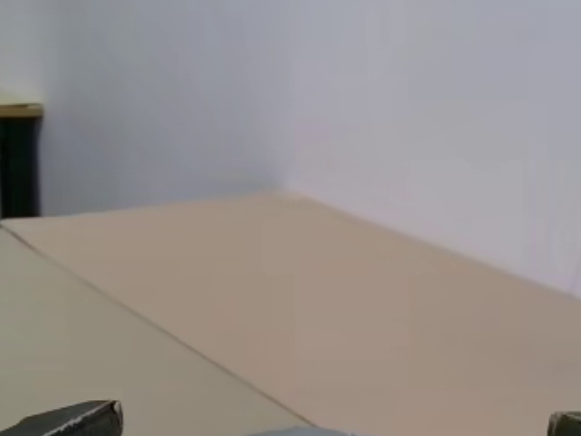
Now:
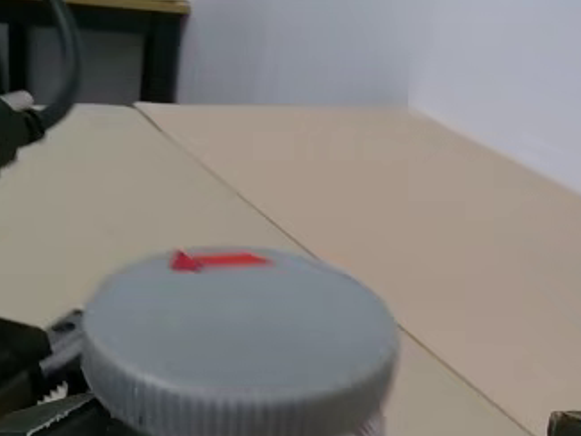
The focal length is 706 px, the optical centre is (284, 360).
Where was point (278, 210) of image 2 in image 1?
[172, 320]
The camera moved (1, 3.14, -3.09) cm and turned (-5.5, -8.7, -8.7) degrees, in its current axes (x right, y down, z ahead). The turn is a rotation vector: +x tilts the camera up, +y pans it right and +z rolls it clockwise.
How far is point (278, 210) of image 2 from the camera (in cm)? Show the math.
Match in image 1: (172, 320)
Lens distortion: small
Without the rotation = (172, 320) rotated by (5.5, 8.7, 8.7) degrees = (292, 244)
Disparity in y = 244 - 210 = 34 px
Pixels from centre = 244 - 360 = -116 px
Depth = (focal length * move down - pixels from centre * move ahead) / disparity = (706 * 3.14 - (-116) * (-3.09)) / 34 = (2216.84 - 358.44) / 34 = 1858.4 / 34 = 54.7 cm
